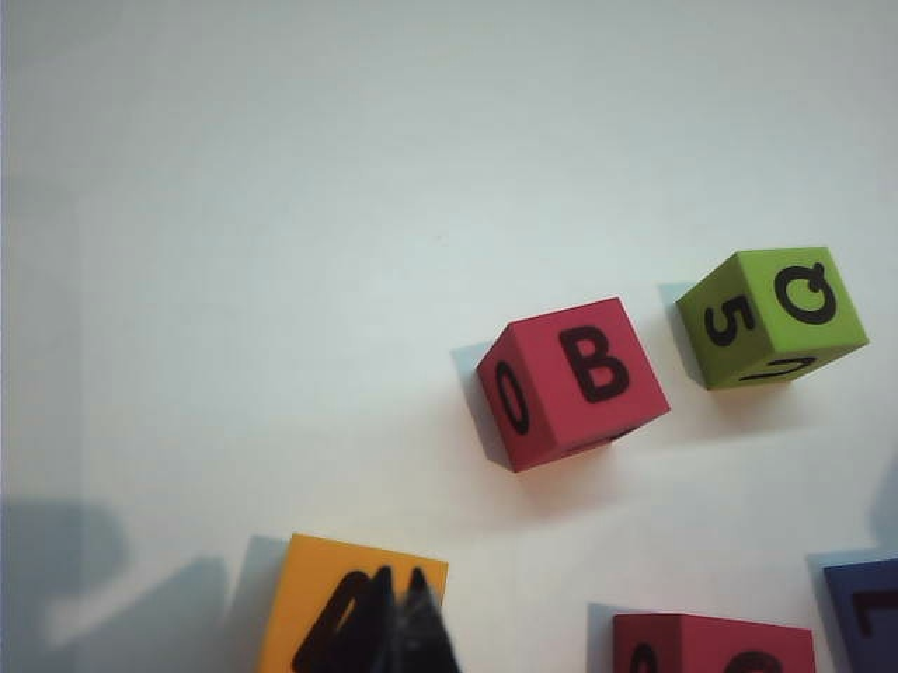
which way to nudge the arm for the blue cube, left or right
Right, I think.
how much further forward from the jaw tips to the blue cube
Estimated 4.7 in.
